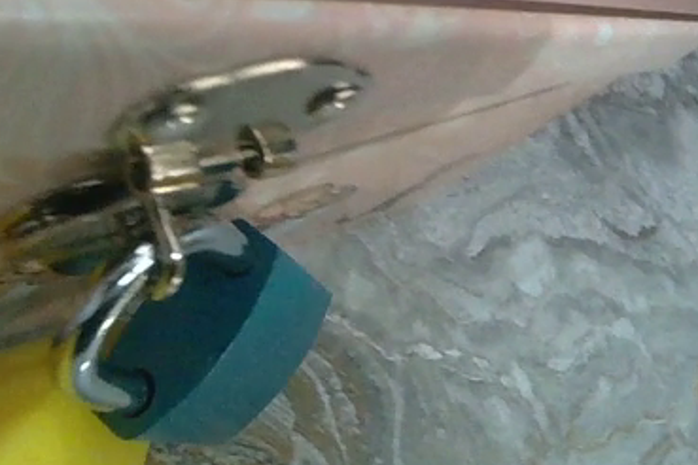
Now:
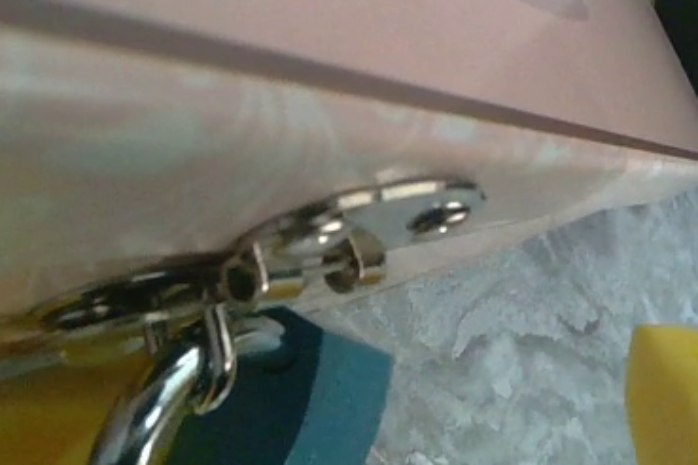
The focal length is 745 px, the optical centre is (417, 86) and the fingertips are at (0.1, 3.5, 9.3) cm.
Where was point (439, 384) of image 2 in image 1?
[451, 281]
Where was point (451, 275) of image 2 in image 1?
[466, 178]
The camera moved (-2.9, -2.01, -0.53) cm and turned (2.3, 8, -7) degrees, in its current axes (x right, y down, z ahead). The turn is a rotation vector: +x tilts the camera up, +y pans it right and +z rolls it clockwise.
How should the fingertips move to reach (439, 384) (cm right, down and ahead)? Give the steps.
In image 1: (451, 281)
Lens distortion: small
Corrected for the turn = (451, 281) rotated by (-2.3, -8, 7) degrees = (320, 311)
Disparity in x = 320 − 439 = -119 px
Pixels from centre = 320 − 417 = -97 px
Depth = (focal length × move right − pixels from centre × move ahead) / disparity = (745 × (-2.9) − (-97) × (-0.53)) / (-119) = (-2160.5 − 51.41) / (-119) = -2211.91 / (-119) = 18.6 cm
Right of the camera = (x − centre x) × depth / focal length = (439 − 417) × 18.6 / 745 = 0.5 cm
Down from the camera = (y − centre y) × depth / focal length = (384 − 86) × 18.6 / 745 = 7.4 cm
Offset = (right, down, depth) − fingertips = (0.5, 7.4, 18.6) − (0.1, 3.5, 9.3) = (0.4, 3.9, 9.3) cm
Between the fingers? no
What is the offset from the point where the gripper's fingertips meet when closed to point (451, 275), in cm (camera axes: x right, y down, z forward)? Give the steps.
In image 1: (466, 178)
Lens distortion: small
Corrected for the turn = (466, 178) rotated by (-2.3, -8, 7) degrees = (349, 208)
Disparity in x = 349 − 451 = -102 px
Pixels from centre = 349 − 417 = -68 px
Depth = (focal length × move right − pixels from centre × move ahead) / disparity = (745 × (-2.9) − (-68) × (-0.53)) / (-102) = (-2160.5 − 36.04) / (-102) = -2196.54 / (-102) = 21.5 cm
Right of the camera = (x − centre x) × depth / focal length = (451 − 417) × 21.5 / 745 = 1.0 cm
Down from the camera = (y − centre y) × depth / focal length = (275 − 86) × 21.5 / 745 = 5.5 cm
Offset = (right, down, depth) − fingertips = (1.0, 5.5, 21.5) − (0.1, 3.5, 9.3) = (0.9, 2.0, 12.2) cm
Between the fingers? no
